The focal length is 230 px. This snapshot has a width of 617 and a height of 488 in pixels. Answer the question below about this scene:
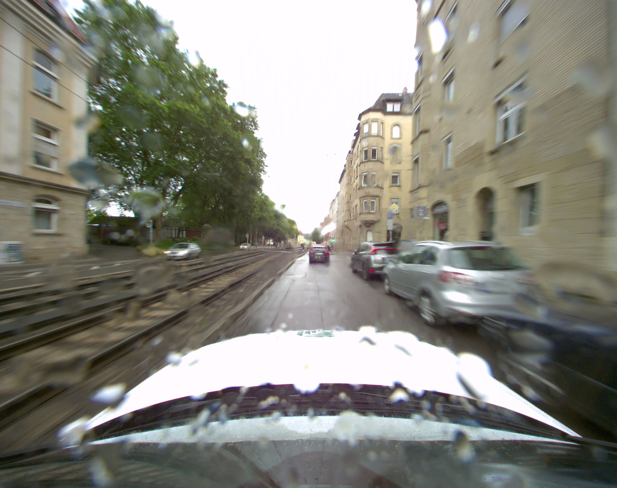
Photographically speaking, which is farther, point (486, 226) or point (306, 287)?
point (486, 226)

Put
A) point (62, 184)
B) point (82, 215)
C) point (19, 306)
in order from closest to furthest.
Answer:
point (19, 306) < point (62, 184) < point (82, 215)

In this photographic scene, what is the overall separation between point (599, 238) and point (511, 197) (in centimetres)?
282

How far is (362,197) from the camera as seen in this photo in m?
31.1

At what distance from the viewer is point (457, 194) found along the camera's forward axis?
1097cm

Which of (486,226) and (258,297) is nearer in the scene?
(258,297)

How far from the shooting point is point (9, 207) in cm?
1224

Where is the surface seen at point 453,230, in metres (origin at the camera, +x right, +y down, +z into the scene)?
(6.85, -0.57, 11.21)

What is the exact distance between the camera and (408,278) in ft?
17.1

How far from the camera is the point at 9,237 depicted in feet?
40.4

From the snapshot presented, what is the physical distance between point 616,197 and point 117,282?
1472 centimetres

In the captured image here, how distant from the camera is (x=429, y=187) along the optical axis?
13.7 meters

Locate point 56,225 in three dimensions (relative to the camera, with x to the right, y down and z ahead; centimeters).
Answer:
(-1635, -109, 1471)

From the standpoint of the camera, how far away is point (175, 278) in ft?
31.2

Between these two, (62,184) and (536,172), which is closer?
(536,172)

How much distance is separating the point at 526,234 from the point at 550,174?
1929 millimetres

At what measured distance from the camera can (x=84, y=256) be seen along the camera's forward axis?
1614 centimetres

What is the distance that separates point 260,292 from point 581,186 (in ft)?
29.1

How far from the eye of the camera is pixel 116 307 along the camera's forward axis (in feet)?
18.1

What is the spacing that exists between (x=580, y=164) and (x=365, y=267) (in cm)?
657

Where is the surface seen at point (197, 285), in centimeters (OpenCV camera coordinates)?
(-420, 154, 843)

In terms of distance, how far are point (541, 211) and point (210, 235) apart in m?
61.6

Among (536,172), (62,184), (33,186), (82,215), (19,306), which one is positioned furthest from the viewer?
(82,215)
